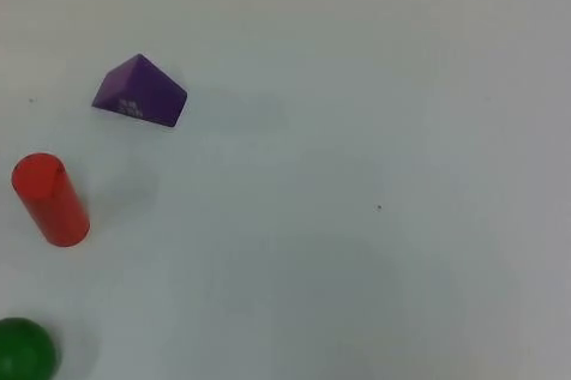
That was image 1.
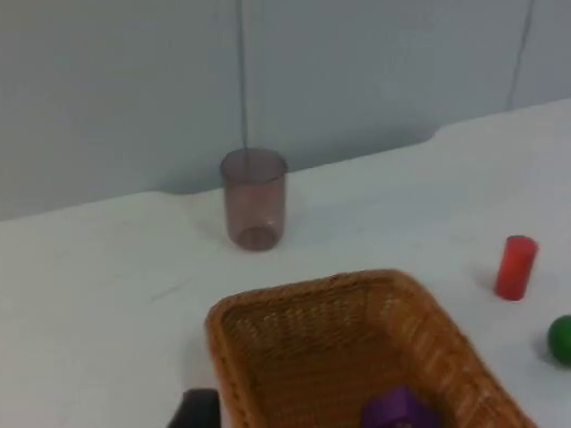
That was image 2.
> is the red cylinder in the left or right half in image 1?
Left
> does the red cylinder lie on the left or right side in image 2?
Right
